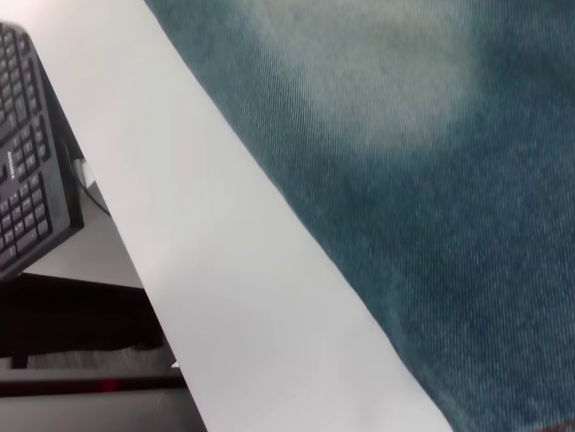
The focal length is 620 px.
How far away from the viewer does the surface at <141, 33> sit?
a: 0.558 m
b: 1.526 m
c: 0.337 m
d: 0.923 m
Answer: c: 0.337 m
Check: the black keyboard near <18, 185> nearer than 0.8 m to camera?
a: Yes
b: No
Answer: a: Yes
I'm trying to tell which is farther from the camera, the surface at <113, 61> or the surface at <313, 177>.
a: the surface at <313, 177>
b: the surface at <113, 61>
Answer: b: the surface at <113, 61>
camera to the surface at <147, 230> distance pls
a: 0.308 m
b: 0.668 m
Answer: a: 0.308 m
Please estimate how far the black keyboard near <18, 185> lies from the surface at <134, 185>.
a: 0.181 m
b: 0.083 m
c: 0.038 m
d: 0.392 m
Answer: d: 0.392 m
